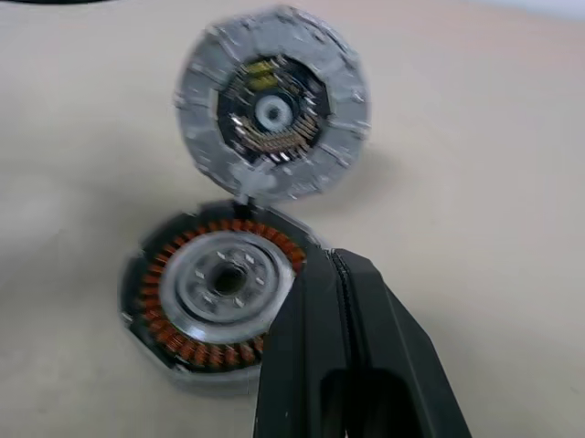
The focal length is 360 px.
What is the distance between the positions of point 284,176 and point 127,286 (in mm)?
90

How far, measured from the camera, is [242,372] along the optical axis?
0.456ft

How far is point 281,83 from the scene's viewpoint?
0.568 feet

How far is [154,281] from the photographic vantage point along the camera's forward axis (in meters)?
0.16

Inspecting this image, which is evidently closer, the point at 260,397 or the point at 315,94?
the point at 260,397

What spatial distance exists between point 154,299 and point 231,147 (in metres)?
0.08

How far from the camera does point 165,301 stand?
6.11 inches

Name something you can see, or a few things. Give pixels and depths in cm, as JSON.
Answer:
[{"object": "round silver-grey lid", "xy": [271, 114], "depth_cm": 17.9}]

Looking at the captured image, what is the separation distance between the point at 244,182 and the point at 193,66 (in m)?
0.06

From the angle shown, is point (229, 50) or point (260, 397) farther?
point (229, 50)

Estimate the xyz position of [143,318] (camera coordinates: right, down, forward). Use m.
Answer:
(-0.059, 0.041, 0.149)

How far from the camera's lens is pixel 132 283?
16.0 cm

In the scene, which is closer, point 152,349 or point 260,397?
point 260,397

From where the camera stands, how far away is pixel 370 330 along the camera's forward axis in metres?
0.06

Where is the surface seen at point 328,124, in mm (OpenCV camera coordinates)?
(20, -46, 175)

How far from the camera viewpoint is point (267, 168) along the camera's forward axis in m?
0.18

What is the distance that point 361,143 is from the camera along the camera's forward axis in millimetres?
175
